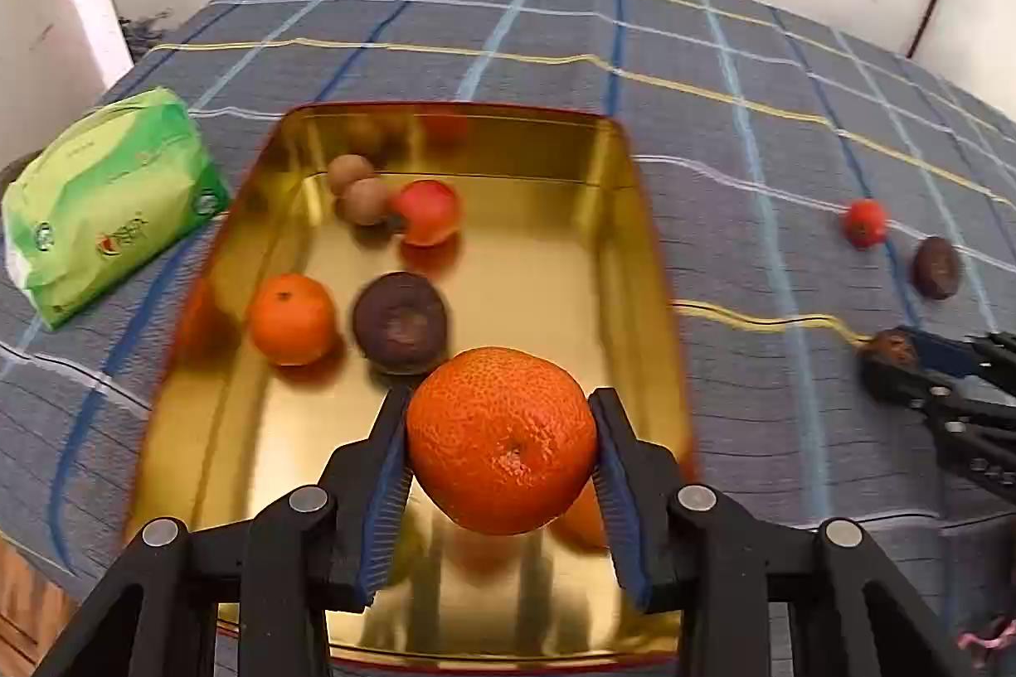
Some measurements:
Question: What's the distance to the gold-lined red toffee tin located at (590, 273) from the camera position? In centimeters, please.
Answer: 24.7cm

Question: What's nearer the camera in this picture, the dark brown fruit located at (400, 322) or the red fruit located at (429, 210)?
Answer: The dark brown fruit

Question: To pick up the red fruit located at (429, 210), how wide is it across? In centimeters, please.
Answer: 2.9cm

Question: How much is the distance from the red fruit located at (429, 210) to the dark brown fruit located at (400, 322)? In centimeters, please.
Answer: 6.1cm

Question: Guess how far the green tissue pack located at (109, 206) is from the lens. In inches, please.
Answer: 7.8in

